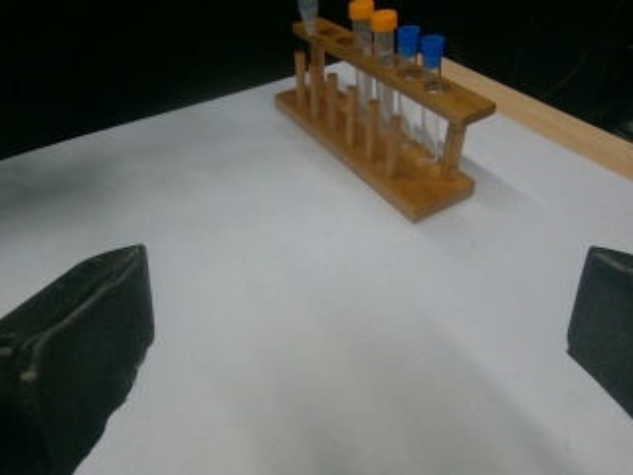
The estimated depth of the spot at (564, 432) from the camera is 229 mm.
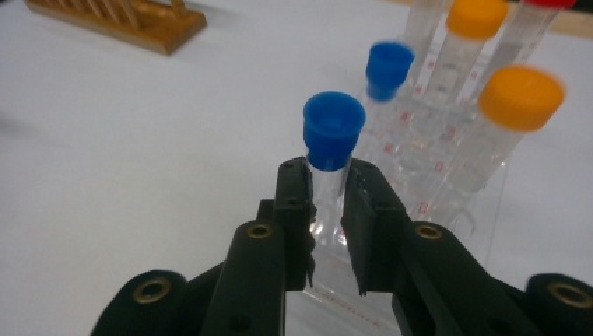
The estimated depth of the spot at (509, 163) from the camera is 223 mm.
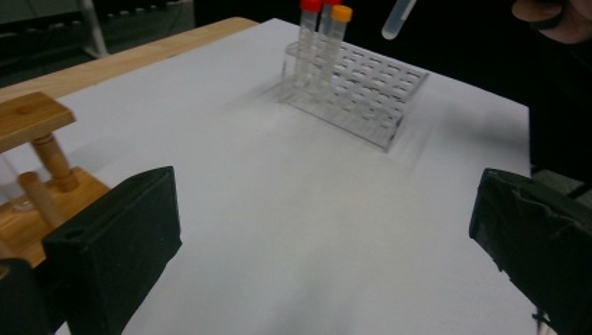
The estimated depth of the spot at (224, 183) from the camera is 279 mm.
